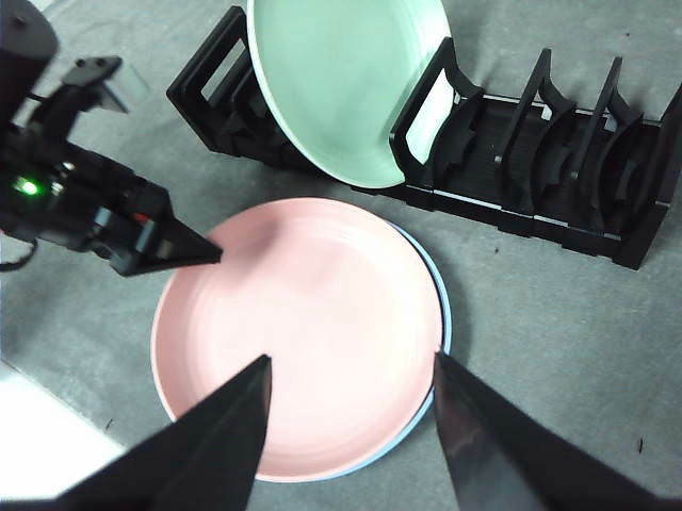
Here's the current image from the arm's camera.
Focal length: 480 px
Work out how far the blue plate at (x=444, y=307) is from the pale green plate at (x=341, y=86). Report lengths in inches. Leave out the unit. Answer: 7.3
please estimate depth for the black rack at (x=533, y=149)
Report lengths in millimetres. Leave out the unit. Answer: 366
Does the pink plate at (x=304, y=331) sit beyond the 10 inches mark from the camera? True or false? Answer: true
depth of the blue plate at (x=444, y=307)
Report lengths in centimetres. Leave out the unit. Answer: 32.6
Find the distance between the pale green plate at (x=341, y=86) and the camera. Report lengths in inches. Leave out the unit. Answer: 14.5
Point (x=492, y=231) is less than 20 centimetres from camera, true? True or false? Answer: false
